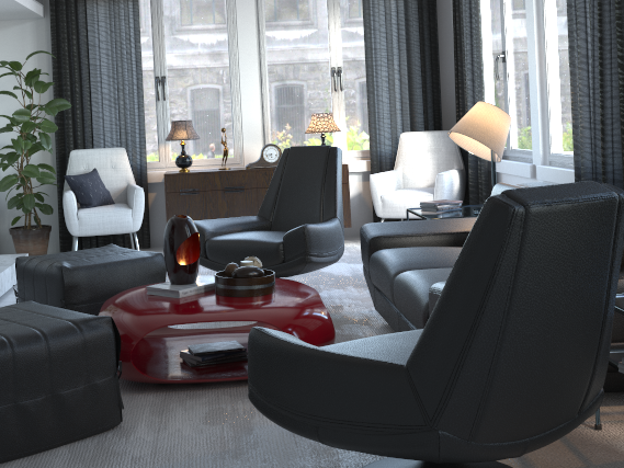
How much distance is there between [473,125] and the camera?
5266mm

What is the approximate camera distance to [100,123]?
7.56 metres

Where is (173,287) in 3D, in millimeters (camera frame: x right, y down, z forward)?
(-555, 216, 3906)

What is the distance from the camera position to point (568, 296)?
2208 millimetres

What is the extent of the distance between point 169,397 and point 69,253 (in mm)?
1453

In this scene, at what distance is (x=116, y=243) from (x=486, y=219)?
5863 mm

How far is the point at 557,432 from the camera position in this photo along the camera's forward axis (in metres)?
2.41

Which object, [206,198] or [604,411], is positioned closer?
[604,411]

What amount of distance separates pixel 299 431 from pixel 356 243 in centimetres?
505

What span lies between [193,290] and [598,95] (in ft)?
7.60

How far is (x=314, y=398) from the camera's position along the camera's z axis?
93.9 inches

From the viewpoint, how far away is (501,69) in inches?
277

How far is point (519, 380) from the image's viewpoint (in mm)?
2230

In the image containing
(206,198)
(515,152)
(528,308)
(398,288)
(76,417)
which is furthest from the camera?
(206,198)

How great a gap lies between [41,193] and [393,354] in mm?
5644

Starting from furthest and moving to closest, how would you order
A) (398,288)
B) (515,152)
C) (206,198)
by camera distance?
(206,198)
(515,152)
(398,288)

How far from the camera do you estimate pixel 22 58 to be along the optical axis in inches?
296

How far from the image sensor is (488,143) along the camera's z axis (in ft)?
17.2

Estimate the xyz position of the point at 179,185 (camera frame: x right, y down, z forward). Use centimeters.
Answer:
(-100, -36, 729)

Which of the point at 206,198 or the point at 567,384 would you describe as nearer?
the point at 567,384

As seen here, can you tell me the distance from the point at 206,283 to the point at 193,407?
0.68 meters

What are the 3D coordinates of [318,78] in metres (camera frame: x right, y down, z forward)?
(0.06, -1.26, 7.81)

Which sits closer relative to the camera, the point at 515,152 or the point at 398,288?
the point at 398,288
